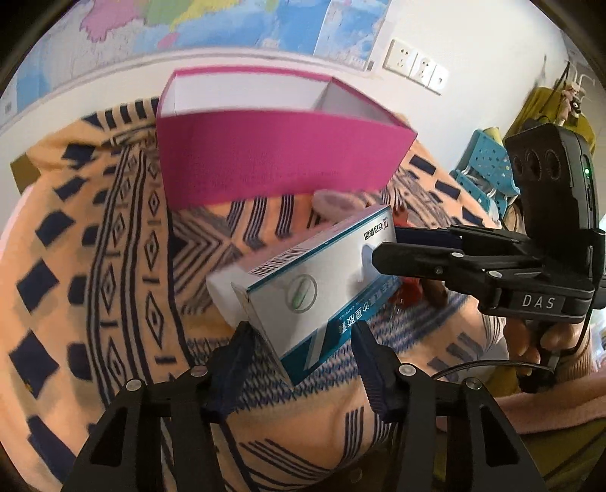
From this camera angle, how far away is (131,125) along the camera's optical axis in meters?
0.27

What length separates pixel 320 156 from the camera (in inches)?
8.93

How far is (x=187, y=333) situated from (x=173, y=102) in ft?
1.16

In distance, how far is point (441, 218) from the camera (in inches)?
12.69

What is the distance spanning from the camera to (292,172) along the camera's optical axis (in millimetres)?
232

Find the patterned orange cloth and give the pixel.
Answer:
[95, 265]

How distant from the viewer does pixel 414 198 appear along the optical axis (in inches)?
13.18

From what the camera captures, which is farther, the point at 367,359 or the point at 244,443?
the point at 244,443

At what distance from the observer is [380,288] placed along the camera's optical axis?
15.0cm

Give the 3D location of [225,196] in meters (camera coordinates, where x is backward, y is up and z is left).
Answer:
(-0.224, 0.072, 0.081)

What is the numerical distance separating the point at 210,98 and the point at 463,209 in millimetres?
513

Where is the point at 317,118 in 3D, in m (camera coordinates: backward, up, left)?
(-0.184, 0.136, -0.013)

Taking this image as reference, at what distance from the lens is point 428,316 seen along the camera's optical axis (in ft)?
0.67

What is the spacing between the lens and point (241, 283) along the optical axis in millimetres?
102

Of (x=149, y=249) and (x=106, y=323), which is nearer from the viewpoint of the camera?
(x=106, y=323)

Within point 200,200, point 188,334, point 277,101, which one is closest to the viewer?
point 188,334

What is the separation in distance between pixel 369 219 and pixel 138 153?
1.142 feet

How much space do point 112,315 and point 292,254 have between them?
152mm
